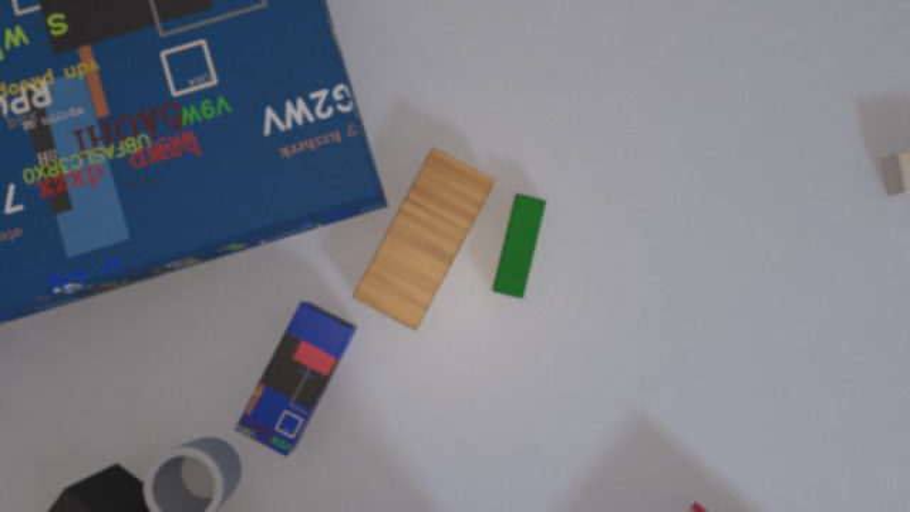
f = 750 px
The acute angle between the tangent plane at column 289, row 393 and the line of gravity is 90 degrees.
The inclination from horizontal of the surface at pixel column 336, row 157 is 0 degrees.
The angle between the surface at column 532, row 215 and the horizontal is 0 degrees.
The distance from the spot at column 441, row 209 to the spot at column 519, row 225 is 4 centimetres.
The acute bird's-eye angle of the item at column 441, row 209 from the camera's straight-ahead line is 29 degrees.
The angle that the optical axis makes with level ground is 87 degrees.
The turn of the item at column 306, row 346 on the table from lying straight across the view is 63 degrees.
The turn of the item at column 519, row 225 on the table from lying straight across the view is 76 degrees.
